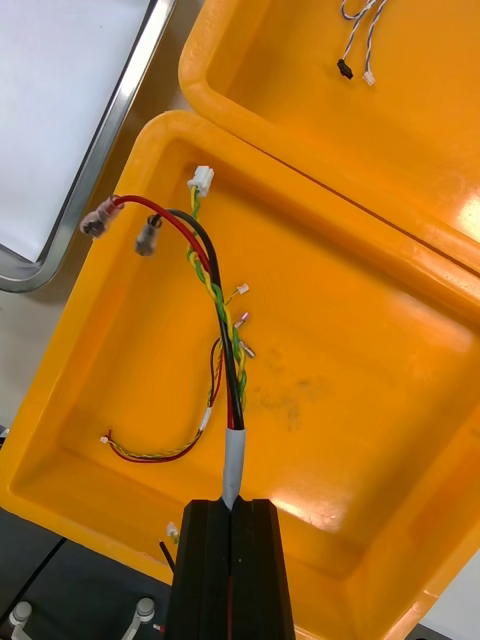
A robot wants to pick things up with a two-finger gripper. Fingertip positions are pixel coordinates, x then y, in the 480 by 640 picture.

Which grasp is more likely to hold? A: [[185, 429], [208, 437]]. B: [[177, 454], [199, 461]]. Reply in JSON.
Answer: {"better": "A", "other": "slips"}

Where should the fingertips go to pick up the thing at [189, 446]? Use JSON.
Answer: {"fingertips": [[189, 413], [218, 425]]}

